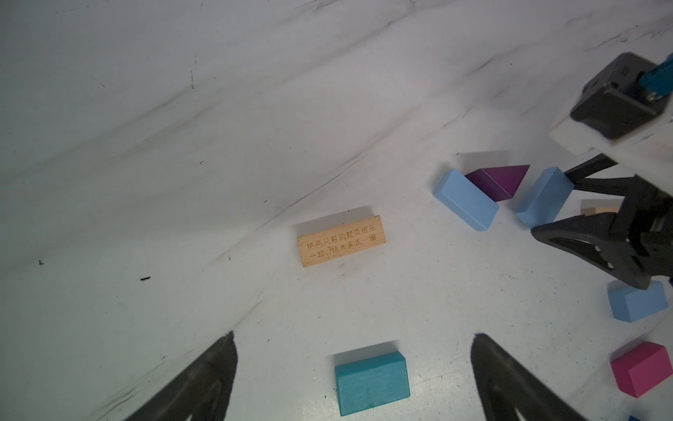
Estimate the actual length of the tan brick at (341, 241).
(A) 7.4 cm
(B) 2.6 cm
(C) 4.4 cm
(A) 7.4 cm
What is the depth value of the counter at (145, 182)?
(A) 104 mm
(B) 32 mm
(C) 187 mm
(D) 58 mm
(C) 187 mm
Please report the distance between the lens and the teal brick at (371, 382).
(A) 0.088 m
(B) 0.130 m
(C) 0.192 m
(C) 0.192 m
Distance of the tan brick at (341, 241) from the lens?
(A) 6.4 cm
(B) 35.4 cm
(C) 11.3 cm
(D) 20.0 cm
(D) 20.0 cm
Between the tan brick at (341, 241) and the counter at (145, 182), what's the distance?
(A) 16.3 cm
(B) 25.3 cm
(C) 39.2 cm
(A) 16.3 cm
